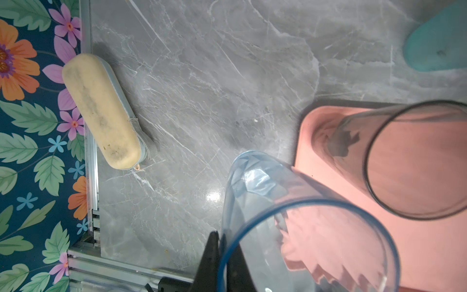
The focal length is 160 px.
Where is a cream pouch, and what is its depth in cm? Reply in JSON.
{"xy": [101, 111], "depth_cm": 25.4}
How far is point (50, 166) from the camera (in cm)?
31.8
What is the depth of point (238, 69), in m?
0.26
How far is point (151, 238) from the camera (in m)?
0.33
